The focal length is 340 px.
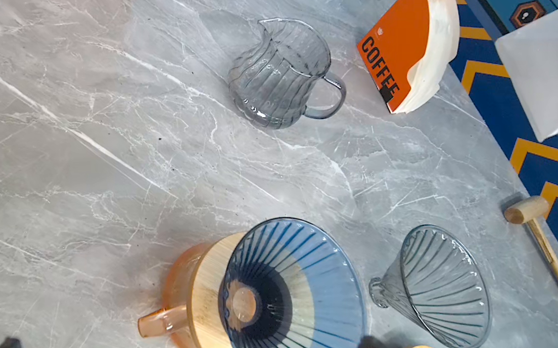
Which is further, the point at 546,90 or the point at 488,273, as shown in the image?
the point at 488,273

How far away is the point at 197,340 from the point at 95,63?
302 mm

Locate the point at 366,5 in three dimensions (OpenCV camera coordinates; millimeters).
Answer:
(152, -297, 688)

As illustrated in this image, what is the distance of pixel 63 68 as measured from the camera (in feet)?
1.08

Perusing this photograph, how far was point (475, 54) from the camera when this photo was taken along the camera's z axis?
78.3 centimetres

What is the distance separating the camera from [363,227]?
47.7cm

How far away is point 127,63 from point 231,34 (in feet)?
0.55

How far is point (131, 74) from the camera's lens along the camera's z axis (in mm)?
373

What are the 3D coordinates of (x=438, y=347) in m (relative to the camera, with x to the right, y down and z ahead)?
(0.178, 0.191, 0.470)

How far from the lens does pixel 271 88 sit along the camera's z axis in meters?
0.40

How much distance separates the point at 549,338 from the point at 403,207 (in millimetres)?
258

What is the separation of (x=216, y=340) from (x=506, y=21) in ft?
2.52

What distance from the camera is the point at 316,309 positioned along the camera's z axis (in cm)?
24.9

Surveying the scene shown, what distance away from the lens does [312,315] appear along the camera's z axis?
0.815ft

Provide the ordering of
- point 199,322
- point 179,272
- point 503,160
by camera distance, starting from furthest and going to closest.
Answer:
point 503,160, point 179,272, point 199,322

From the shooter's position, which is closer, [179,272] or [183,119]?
[179,272]

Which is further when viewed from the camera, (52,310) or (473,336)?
(473,336)

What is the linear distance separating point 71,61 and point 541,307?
0.71m

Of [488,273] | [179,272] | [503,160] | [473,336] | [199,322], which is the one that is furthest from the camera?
[503,160]

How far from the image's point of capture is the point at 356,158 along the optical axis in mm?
518

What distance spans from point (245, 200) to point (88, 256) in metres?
0.18

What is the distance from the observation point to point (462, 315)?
16.07 inches

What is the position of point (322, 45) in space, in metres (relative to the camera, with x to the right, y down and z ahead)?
(0.044, -0.139, 0.413)
